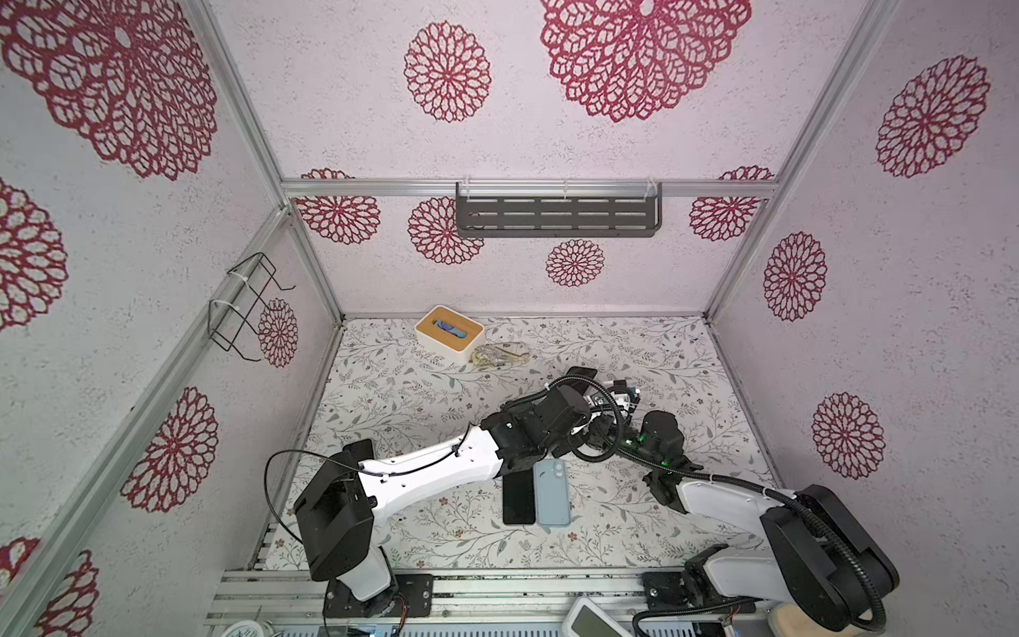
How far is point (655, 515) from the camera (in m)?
0.860
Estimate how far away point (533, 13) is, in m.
0.707
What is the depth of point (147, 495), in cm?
61.7
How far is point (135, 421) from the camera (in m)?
0.576
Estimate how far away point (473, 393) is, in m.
1.057
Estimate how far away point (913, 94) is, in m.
0.657
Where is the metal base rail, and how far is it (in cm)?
(270, 603), 76.1 cm
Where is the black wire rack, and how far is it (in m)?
(225, 319), 0.740 m
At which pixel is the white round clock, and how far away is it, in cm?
(249, 627), 69.4 cm
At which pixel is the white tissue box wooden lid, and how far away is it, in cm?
(453, 337), 110.6 cm
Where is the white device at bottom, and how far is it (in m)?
(584, 619), 0.698 m
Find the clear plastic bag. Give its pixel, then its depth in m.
(491, 356), 1.100 m
